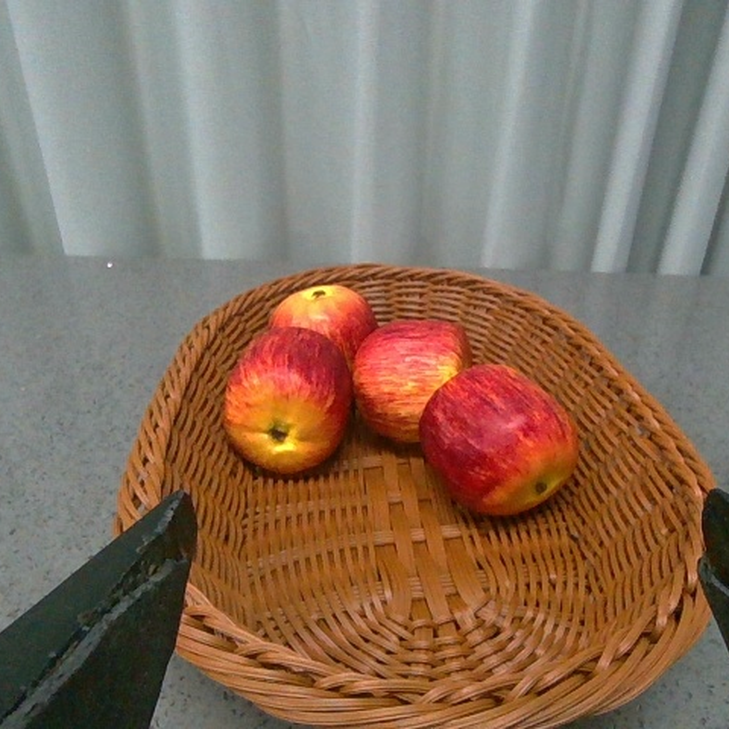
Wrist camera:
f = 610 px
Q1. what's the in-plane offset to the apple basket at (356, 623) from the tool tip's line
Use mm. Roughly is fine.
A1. left: 20 millimeters, then down: 138 millimeters

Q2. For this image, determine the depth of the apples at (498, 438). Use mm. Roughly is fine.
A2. 265 millimeters

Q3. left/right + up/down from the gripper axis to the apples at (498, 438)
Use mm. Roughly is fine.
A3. right: 42 millimeters, then down: 88 millimeters

